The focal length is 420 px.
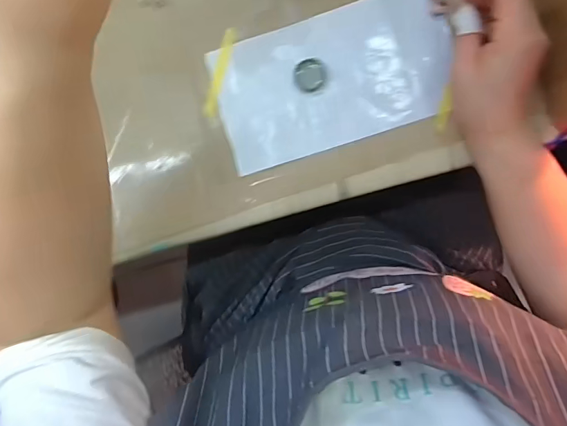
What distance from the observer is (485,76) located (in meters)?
0.34

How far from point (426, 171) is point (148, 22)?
0.975ft

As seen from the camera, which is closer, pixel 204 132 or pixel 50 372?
pixel 50 372

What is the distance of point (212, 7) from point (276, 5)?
61mm

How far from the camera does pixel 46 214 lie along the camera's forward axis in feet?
0.75

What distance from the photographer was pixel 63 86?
18.7 centimetres

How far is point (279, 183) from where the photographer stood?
40.2cm

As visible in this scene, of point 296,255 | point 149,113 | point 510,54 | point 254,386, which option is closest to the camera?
point 254,386

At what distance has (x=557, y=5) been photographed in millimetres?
330

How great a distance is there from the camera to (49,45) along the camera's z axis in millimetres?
168

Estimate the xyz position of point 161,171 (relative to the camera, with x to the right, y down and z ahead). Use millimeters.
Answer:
(-118, -40, 406)

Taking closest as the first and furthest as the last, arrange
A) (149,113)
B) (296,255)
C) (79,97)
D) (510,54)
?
(79,97), (510,54), (149,113), (296,255)

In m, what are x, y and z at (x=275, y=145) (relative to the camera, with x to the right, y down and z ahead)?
(-0.008, -0.064, 0.403)

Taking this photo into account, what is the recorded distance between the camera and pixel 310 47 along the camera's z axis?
15.44 inches

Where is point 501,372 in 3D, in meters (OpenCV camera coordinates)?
(0.131, 0.096, 0.254)

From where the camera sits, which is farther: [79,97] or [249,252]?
[249,252]

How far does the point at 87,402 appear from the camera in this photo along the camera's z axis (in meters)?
0.25

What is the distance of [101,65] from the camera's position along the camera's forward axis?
387mm

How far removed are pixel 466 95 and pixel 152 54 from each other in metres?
0.28

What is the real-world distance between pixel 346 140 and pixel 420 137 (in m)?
0.07

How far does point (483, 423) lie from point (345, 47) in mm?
316

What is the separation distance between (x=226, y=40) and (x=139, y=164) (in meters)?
0.14
